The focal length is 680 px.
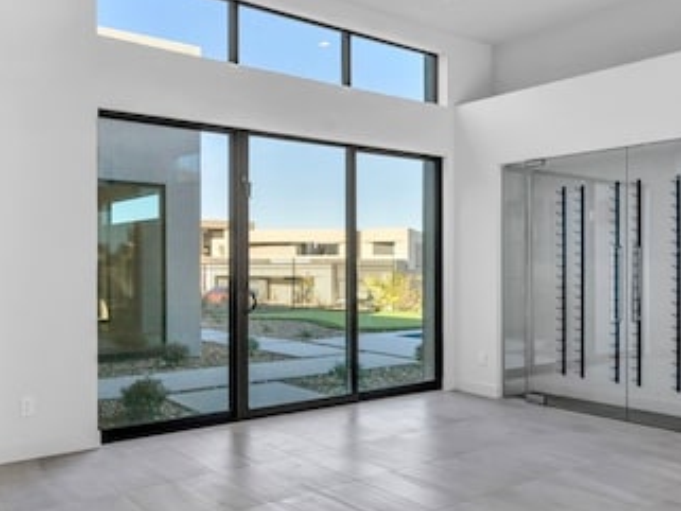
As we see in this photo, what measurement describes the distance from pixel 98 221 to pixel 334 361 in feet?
8.12

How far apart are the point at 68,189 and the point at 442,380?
13.4 feet

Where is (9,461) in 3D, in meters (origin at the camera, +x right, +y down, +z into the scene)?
(-2.11, 1.31, 4.17)

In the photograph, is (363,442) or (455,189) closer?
(363,442)

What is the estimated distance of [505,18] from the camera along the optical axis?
677 centimetres

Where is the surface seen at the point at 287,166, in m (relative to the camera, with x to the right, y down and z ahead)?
(-0.47, -0.76, 5.87)

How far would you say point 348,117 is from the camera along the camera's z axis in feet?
20.4

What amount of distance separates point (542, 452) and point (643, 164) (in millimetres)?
2652

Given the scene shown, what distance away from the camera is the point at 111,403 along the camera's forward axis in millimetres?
4796

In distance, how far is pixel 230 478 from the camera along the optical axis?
3.99 m

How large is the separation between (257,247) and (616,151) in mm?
3120

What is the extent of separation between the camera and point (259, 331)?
5.59 meters

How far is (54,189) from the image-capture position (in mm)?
4443

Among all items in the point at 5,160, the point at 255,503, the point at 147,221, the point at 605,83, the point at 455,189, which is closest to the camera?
the point at 255,503

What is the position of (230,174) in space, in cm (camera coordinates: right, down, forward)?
(-90, -65, 550)

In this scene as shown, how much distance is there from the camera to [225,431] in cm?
511

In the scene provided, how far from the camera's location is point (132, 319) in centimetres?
493

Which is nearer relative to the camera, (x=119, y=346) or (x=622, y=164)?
(x=119, y=346)

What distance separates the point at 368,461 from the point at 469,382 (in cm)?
271

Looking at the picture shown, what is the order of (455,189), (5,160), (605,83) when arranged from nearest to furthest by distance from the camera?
(5,160) → (605,83) → (455,189)

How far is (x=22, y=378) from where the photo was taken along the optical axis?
168 inches

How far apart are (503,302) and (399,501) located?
3.40 metres
